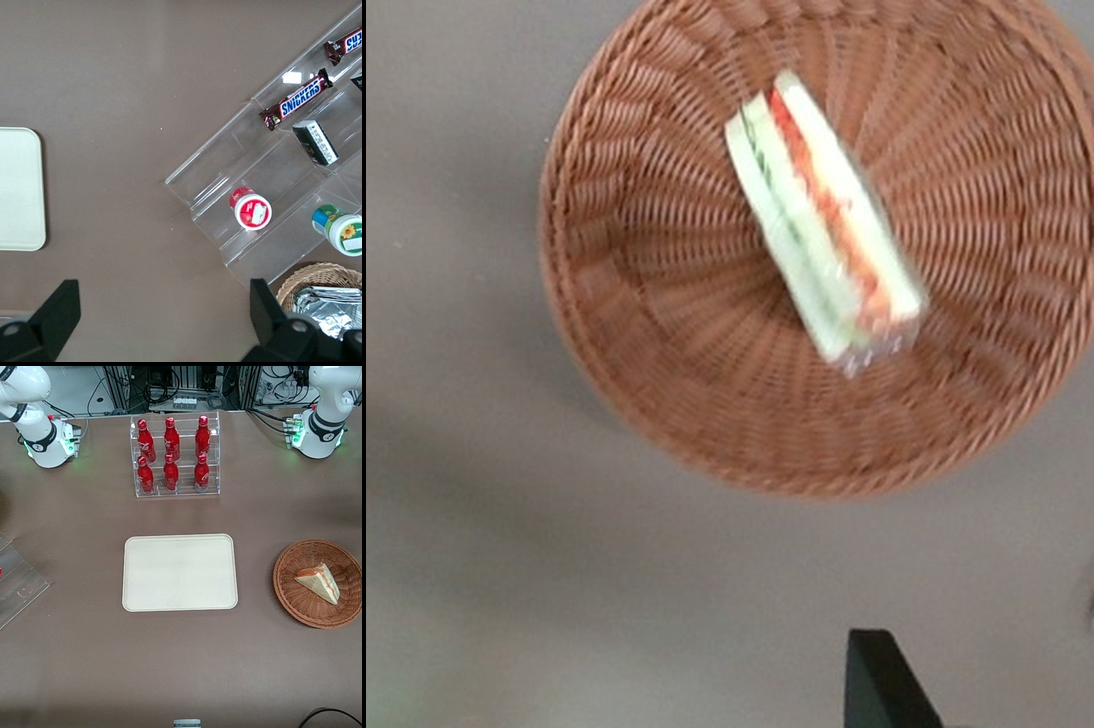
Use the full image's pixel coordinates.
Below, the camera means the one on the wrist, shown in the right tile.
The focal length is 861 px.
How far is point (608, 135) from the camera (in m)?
0.452
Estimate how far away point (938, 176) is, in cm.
45.7
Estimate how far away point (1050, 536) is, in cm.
54.4
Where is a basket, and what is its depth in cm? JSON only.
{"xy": [639, 242], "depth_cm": 49.3}
